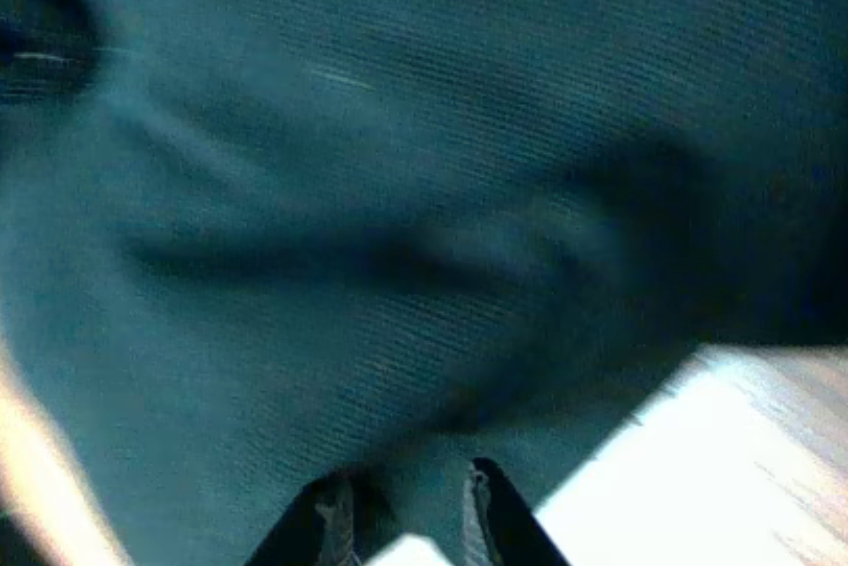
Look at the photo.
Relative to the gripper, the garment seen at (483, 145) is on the right.
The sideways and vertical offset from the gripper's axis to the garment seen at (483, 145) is 14 mm right and 40 mm up.
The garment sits 123 mm from the camera.
